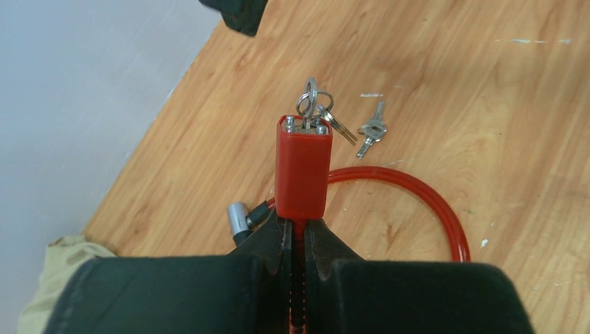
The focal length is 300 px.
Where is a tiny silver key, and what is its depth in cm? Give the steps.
Position in the image: (373, 129)
Endpoints: (363, 124), (381, 138)
Span in the image = √((381 − 363)² + (138 − 124)²) = 23 px
Actual span ≈ 2.4 cm
Distance from the camera = focal length × actual span / span in the image = 300 × 2.4 / 23 = 31.3 cm
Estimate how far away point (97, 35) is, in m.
0.471
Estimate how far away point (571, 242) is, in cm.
20.1
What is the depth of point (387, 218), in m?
0.272
